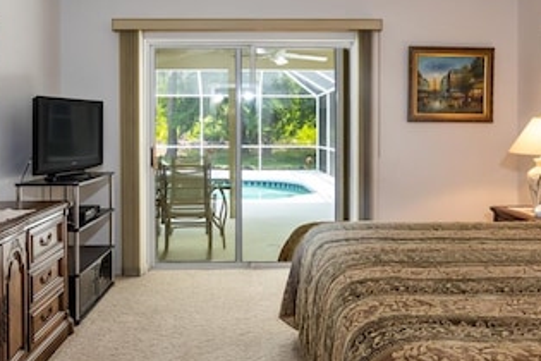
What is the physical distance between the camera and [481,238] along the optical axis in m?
2.53

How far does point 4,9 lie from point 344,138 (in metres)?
2.94

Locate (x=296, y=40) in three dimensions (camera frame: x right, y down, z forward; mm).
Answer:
(229, -1263, 4430)

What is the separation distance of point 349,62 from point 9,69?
2807 millimetres

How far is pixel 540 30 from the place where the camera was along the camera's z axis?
4037 mm

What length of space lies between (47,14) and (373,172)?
9.92 ft

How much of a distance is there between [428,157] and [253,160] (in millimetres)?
1562

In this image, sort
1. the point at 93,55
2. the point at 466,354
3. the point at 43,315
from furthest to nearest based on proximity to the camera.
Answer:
the point at 93,55 → the point at 43,315 → the point at 466,354

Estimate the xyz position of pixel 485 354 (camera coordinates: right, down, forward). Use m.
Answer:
(0.52, 0.41, 1.28)

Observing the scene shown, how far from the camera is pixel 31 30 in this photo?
364 centimetres

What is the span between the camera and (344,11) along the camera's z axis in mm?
4281

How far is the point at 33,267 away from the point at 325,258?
156cm

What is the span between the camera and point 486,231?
269 cm

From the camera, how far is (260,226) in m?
4.85

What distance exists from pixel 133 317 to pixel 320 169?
85.6 inches

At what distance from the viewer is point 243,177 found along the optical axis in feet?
15.3

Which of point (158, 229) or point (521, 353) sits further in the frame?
point (158, 229)

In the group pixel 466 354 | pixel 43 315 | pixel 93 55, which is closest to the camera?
pixel 466 354

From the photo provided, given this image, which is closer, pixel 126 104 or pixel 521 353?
pixel 521 353

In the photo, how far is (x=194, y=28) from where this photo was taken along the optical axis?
4215 millimetres

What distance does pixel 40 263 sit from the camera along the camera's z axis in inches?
110

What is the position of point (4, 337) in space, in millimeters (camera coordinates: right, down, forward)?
(-1229, 714, 2397)

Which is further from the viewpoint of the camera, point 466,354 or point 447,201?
point 447,201
